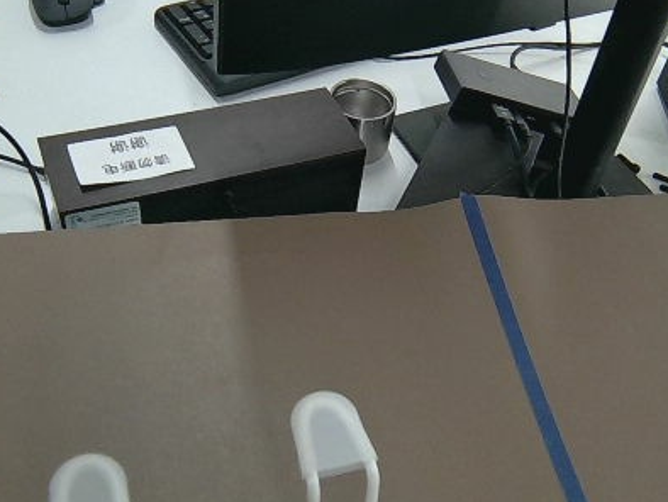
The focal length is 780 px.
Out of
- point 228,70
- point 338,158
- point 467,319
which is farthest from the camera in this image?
point 338,158

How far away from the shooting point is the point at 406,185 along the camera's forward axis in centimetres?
67.4

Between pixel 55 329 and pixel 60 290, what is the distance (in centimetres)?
2.7

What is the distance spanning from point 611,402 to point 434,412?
9.8 cm

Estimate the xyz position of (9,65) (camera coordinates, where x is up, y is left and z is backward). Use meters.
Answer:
(0.171, 0.299, -0.732)

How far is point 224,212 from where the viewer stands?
22.73 inches

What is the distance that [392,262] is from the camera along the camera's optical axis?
1.538 feet

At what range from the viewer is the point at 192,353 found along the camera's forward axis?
412 millimetres

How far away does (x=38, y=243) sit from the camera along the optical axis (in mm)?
452

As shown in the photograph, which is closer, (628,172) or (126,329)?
(126,329)

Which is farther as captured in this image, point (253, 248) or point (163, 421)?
point (253, 248)

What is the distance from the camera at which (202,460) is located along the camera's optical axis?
0.37m

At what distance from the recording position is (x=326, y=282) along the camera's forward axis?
454 millimetres

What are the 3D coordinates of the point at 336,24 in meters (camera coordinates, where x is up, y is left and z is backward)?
(0.150, -0.002, -0.529)

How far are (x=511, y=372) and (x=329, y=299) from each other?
0.355 ft

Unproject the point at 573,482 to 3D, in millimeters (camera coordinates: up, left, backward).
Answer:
(-115, -119, -384)

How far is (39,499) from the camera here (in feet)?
1.15

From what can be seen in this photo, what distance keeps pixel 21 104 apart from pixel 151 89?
0.11 metres

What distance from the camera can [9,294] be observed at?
42.7 cm

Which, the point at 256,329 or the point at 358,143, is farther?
the point at 358,143

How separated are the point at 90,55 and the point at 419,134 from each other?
1.059ft

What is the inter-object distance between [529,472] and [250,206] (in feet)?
0.96

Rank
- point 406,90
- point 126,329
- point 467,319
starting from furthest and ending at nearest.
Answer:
point 406,90
point 467,319
point 126,329
